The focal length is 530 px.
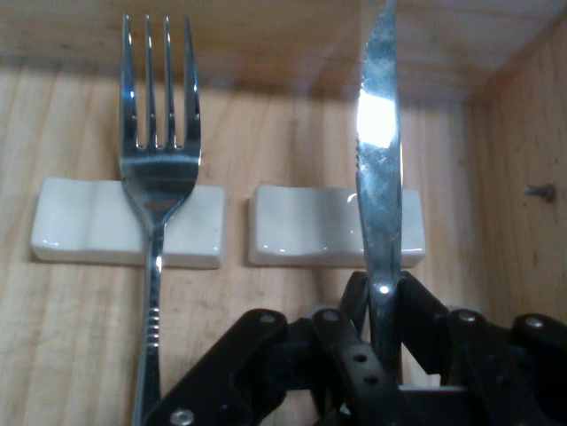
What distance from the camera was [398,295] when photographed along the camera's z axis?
0.174 m

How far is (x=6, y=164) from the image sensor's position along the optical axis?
0.236 meters

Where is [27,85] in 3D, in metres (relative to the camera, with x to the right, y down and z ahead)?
(-0.120, -0.059, 0.252)

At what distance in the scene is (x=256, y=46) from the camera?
0.797ft

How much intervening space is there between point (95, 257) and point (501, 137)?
192mm

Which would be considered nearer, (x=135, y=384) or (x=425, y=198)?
(x=135, y=384)

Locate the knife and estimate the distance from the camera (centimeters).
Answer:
[380,160], 18.2 centimeters

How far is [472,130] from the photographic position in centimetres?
27.3

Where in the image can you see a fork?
(160, 177)

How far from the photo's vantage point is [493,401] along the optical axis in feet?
0.324

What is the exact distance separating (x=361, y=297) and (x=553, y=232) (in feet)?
0.312

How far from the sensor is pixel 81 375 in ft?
0.686

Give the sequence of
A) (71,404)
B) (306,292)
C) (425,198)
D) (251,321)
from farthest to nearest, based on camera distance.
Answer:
(425,198) → (306,292) → (71,404) → (251,321)

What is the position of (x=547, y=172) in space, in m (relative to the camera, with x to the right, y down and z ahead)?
(0.106, -0.016, 0.219)

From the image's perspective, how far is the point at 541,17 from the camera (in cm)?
21.9

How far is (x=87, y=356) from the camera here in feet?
0.695

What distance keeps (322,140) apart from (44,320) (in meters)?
0.146
